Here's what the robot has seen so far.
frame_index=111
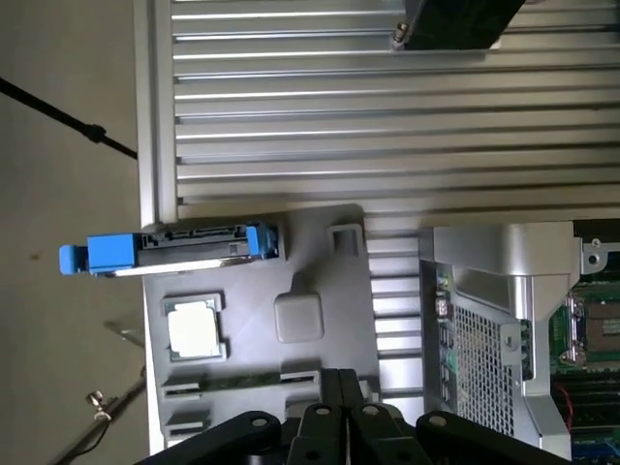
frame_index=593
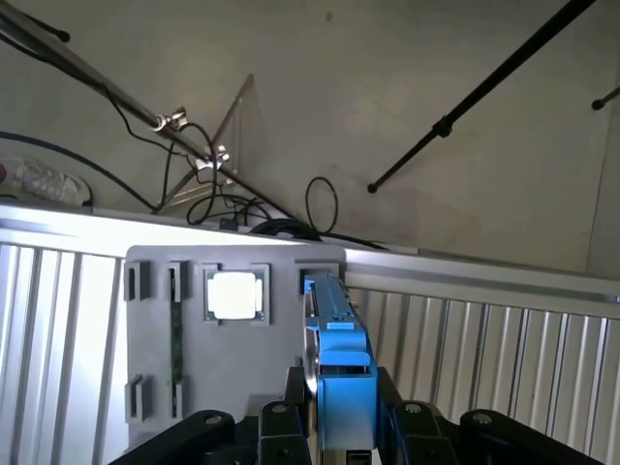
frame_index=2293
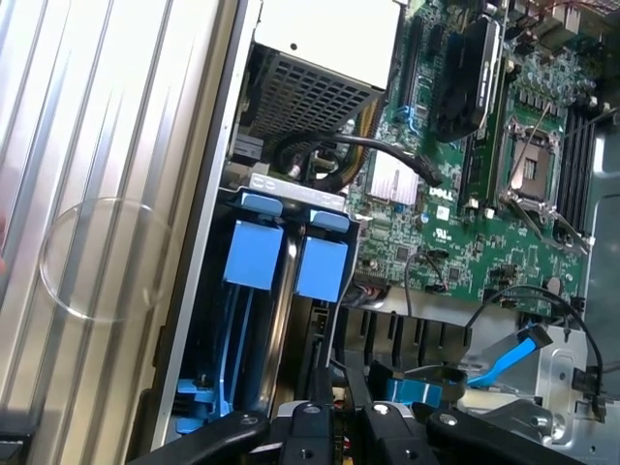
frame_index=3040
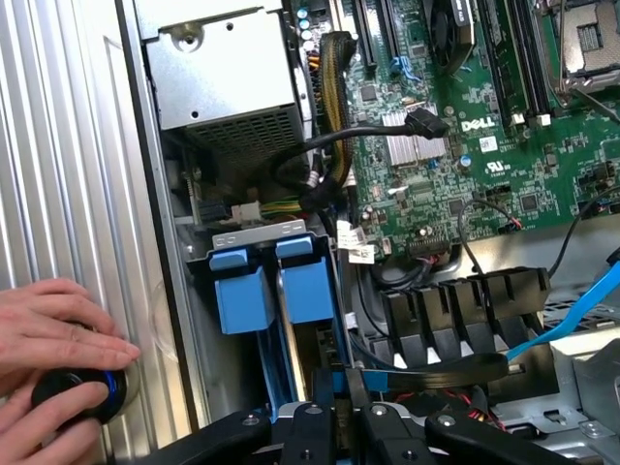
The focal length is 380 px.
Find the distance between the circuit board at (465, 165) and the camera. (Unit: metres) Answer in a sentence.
The camera is 0.305 m from the circuit board at (465, 165).

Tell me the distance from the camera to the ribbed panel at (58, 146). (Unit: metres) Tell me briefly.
About 0.355 m from the camera.

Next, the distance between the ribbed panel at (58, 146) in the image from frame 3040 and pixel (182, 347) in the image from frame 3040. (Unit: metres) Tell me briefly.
Roughly 0.293 m in a straight line.

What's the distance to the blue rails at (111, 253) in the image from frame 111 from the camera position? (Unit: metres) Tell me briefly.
Depth: 0.215 m.

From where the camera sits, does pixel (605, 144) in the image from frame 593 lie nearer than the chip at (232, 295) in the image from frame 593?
no

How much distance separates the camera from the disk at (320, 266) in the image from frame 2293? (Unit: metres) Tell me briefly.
0.171 m.

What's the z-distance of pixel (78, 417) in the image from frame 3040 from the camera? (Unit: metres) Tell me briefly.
Depth: 0.291 m.

